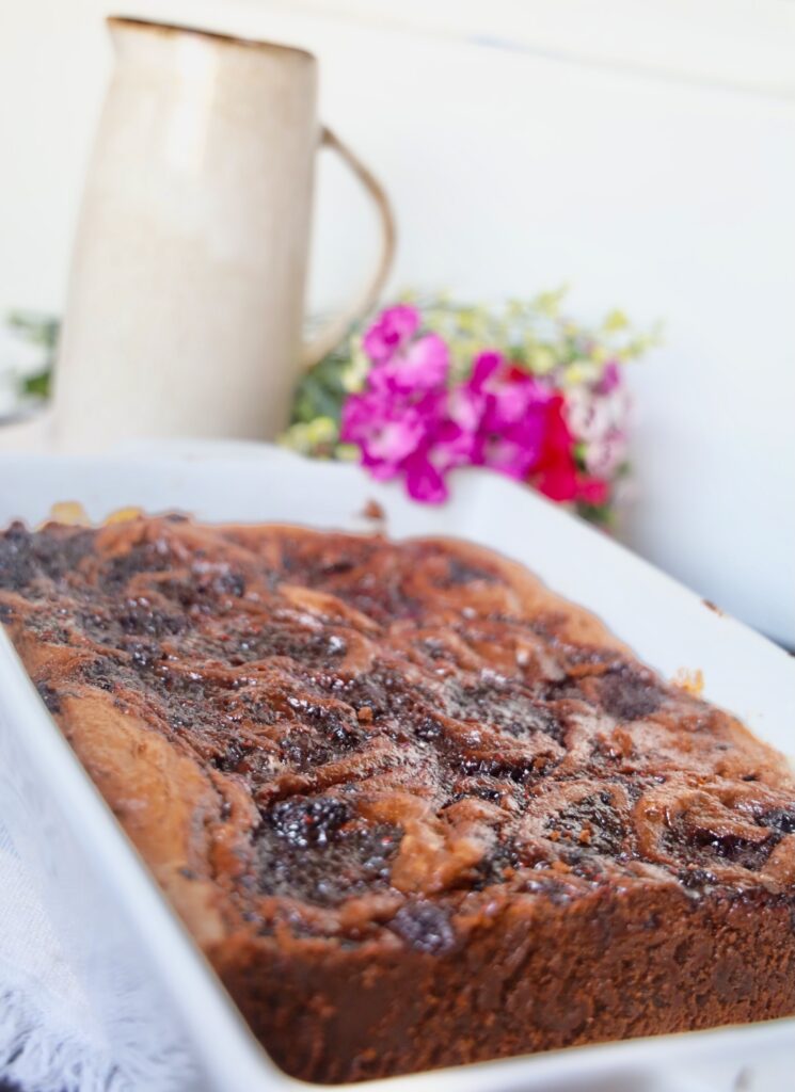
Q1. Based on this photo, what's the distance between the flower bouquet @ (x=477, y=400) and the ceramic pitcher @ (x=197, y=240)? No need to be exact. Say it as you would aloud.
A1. Seventeen centimetres.

